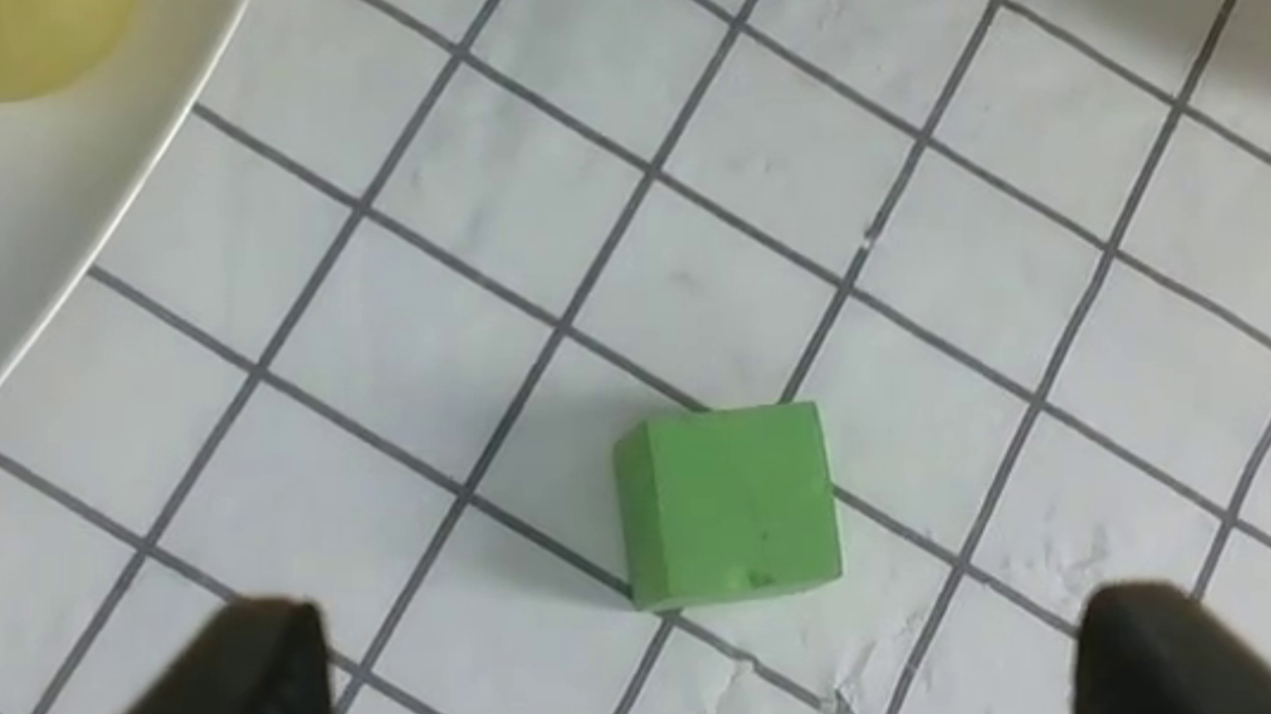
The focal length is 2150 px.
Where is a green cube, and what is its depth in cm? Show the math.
Location: (727, 508)
Endpoints: (716, 413), (740, 597)
Apparent size = sqrt((740 - 716)**2 + (597 - 413)**2) = 186 px
Actual size ~ 3.5 cm
Depth = focal length * actual size / apparent size = 2150 * 3.5 / 186 = 40.5 cm
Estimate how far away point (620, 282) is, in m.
0.454
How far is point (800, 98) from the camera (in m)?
0.476
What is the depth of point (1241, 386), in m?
0.475
